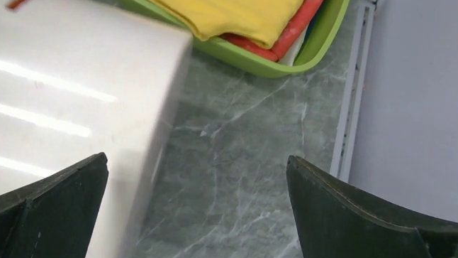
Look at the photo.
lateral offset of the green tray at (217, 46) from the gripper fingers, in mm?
right by 18 millimetres

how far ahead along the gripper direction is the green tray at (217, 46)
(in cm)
25.5 centimetres

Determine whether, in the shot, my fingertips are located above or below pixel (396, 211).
above

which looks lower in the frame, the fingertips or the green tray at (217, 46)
the fingertips

